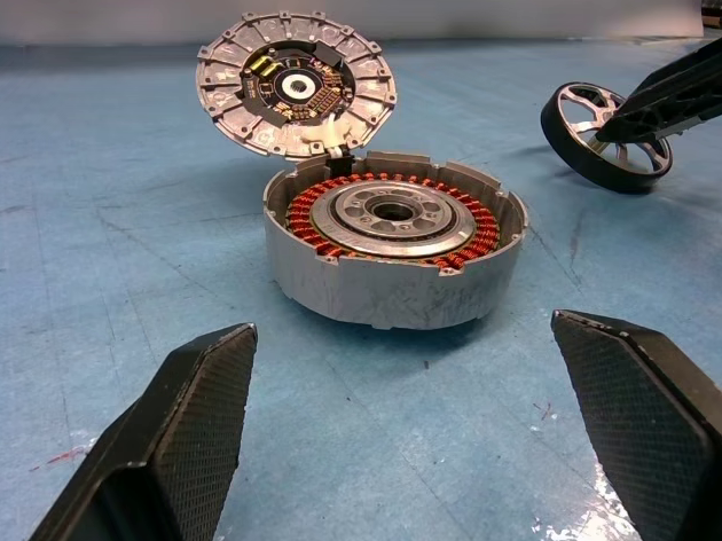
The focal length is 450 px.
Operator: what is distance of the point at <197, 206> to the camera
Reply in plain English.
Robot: Looks like 21.8 centimetres.
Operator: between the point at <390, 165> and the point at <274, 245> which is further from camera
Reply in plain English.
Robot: The point at <390, 165> is further.
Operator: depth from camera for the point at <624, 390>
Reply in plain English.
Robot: I'd estimate 7.6 centimetres.
